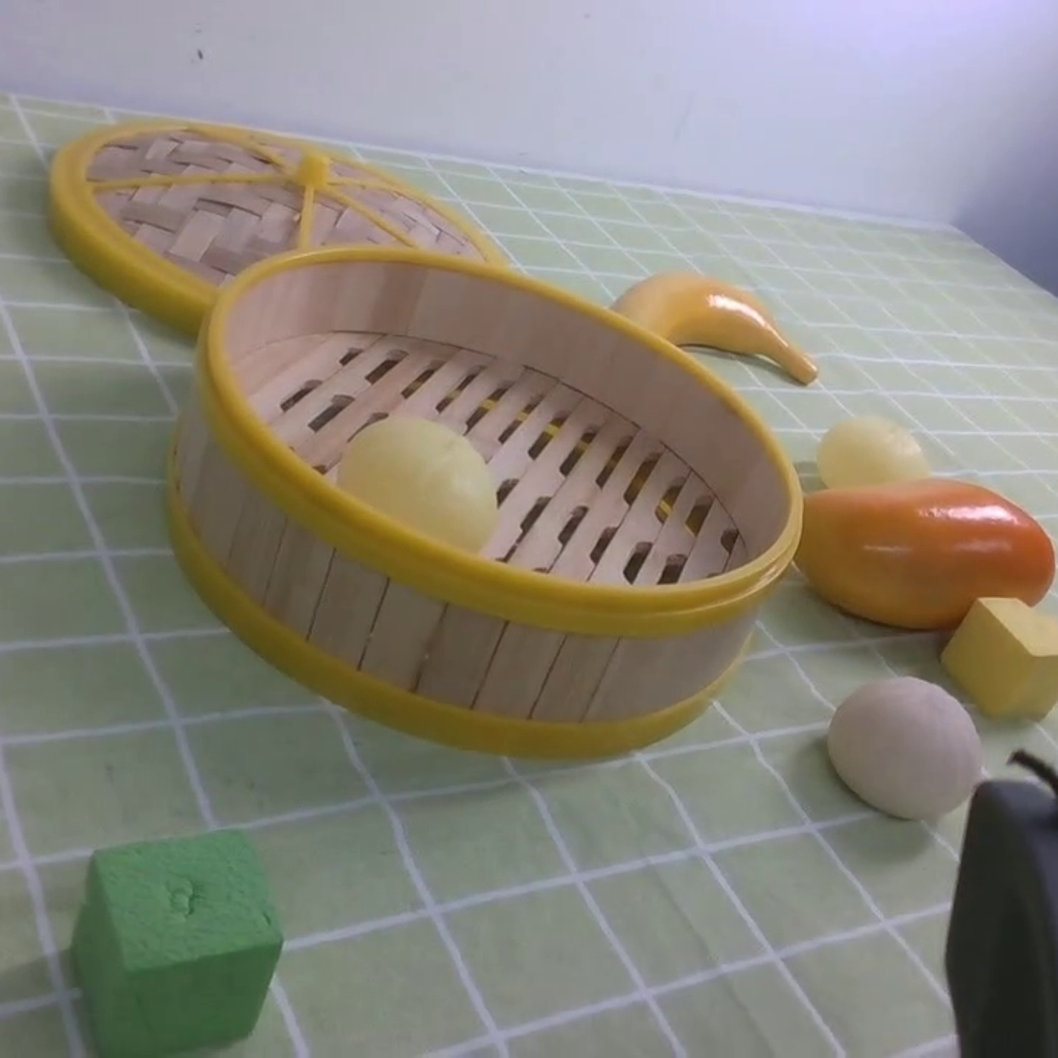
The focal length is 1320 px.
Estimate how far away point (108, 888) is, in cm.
28.8
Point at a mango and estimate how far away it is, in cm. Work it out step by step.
Location: (925, 545)
Endpoints: (916, 481), (933, 630)
Span in pixels = √((933 − 916)² + (630 − 481)²) = 150 px
Actual span ≈ 6.0 cm
Distance = focal length × actual span / span in pixels = 1320 × 6.0 / 150 = 52.8 cm
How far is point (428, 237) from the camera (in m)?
0.648
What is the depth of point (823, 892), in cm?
41.2
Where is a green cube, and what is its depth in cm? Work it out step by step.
Location: (181, 927)
Endpoints: (73, 962), (279, 928)
Span in pixels = √((279 − 73)² + (962 − 928)²) = 209 px
Actual span ≈ 4.9 cm
Distance = focal length × actual span / span in pixels = 1320 × 4.9 / 209 = 30.9 cm
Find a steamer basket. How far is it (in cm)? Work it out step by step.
Location: (547, 648)
Endpoints: (187, 403), (756, 609)
Span in pixels = √((756 − 187)² + (609 − 403)²) = 605 px
Actual span ≈ 19.2 cm
Distance = focal length × actual span / span in pixels = 1320 × 19.2 / 605 = 41.9 cm
